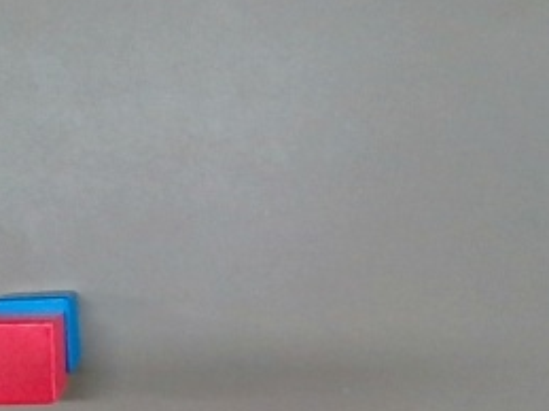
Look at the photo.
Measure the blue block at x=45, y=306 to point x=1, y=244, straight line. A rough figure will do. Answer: That's roughly 3 inches.
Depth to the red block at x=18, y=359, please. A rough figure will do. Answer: Its depth is about 17 inches.
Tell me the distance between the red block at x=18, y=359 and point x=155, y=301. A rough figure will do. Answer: About 5 inches apart.
